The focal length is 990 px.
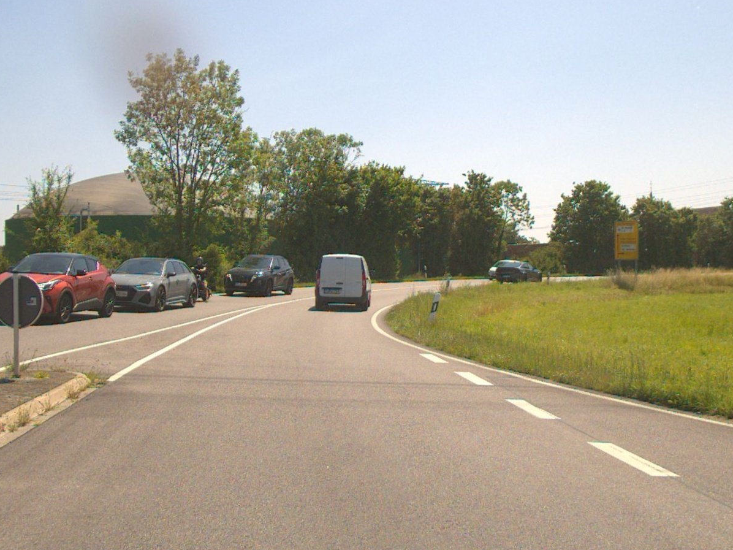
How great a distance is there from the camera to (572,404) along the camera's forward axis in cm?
1184

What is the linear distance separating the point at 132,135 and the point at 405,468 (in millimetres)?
37978

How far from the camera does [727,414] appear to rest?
11.4 m

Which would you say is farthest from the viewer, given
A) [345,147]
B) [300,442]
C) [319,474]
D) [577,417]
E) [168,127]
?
[345,147]

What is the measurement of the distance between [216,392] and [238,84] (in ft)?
123

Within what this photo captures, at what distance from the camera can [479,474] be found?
7455 millimetres

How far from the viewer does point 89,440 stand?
834 centimetres

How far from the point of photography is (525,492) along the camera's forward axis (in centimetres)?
701

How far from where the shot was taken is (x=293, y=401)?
36.8 ft

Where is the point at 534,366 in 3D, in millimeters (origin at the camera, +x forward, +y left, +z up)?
(15703, -2627, -1371)

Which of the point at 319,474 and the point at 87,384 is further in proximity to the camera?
the point at 87,384

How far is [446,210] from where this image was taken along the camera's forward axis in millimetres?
76670

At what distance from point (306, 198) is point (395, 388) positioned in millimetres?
46797

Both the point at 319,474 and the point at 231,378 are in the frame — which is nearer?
the point at 319,474

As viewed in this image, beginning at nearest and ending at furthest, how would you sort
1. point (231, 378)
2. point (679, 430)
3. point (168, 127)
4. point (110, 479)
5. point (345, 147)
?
1. point (110, 479)
2. point (679, 430)
3. point (231, 378)
4. point (168, 127)
5. point (345, 147)

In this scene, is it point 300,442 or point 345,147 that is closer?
point 300,442

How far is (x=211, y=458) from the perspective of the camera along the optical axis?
7.82 metres

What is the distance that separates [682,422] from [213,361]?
722 centimetres

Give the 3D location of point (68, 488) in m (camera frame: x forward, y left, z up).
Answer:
(6.60, 2.00, -1.37)

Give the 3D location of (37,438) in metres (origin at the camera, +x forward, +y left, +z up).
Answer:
(8.46, 2.84, -1.34)

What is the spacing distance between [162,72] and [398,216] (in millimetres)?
27157

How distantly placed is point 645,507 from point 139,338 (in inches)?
551

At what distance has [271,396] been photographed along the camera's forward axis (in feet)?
38.1
